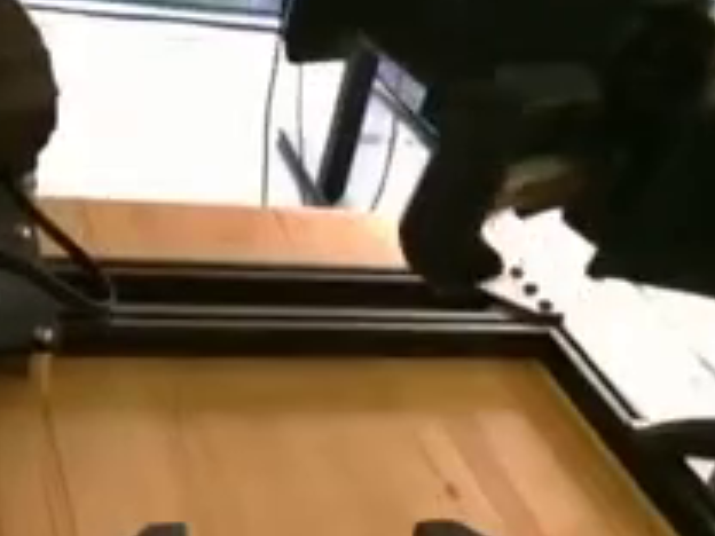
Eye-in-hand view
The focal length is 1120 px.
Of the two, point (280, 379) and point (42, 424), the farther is point (280, 379).
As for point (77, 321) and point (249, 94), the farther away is point (249, 94).
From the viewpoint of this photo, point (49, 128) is 52.5 cm away.
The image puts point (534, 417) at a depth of 64.8 cm.
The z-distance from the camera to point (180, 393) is 58.2 cm.
